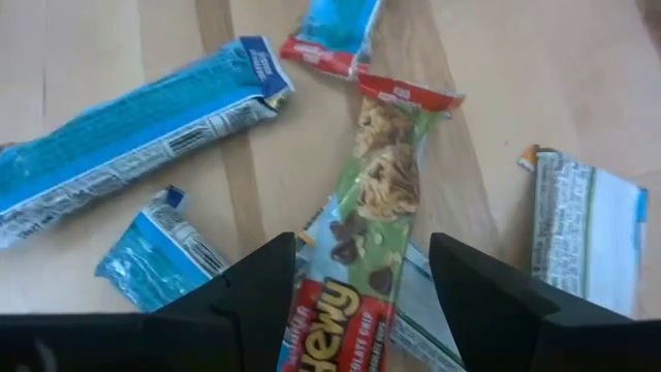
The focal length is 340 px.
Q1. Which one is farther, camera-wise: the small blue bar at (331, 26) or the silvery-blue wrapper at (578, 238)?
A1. It would be the small blue bar.

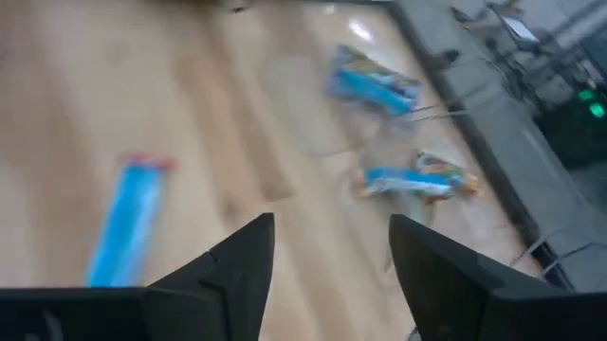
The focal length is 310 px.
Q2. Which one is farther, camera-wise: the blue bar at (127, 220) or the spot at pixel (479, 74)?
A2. It would be the spot at pixel (479, 74).

